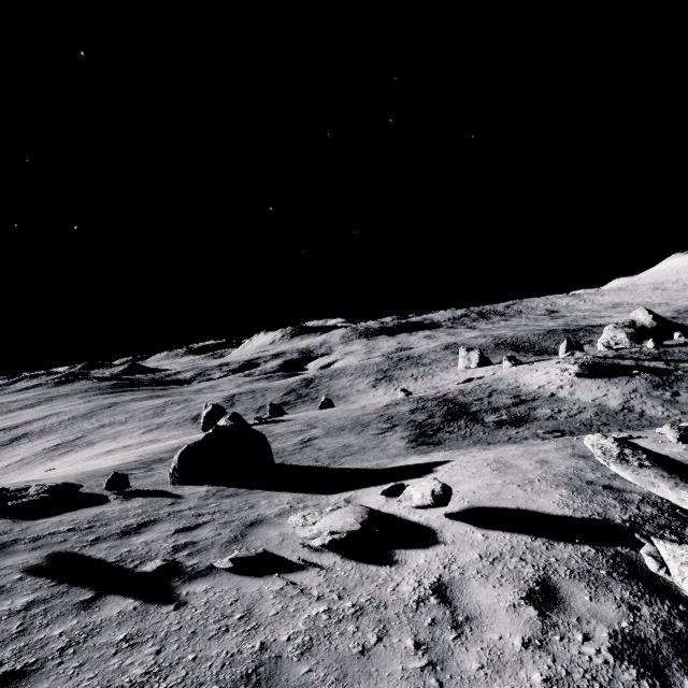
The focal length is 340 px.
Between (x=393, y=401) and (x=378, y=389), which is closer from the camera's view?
(x=393, y=401)

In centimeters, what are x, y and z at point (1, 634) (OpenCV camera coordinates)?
(-351, 298, 352)

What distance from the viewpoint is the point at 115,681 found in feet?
9.43

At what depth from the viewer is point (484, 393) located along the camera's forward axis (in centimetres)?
2872

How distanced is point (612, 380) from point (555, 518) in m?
27.8

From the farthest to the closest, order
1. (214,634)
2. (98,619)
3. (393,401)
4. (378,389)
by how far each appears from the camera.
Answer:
(378,389) > (393,401) > (98,619) > (214,634)

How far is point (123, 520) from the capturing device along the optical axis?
6.98m

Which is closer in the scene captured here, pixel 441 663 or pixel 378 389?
pixel 441 663

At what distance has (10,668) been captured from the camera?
3.06 metres

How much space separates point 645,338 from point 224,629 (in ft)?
248

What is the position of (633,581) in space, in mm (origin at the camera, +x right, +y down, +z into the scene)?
(3104, 2540, 3686)

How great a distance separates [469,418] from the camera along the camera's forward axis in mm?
20766

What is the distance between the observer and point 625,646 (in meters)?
2.89

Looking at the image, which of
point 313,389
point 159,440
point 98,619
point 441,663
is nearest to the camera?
point 441,663

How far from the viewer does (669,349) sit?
41969 millimetres

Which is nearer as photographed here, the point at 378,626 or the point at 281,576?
the point at 378,626

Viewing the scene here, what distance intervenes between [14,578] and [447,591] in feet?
18.8

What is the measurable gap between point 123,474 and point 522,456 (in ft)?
37.1

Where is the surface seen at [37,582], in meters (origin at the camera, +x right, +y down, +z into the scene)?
(-4.08, 3.17, 4.58)

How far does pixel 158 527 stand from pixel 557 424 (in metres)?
18.8

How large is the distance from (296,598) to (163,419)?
70890 millimetres

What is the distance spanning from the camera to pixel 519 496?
645cm

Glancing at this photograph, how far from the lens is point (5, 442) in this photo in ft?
229
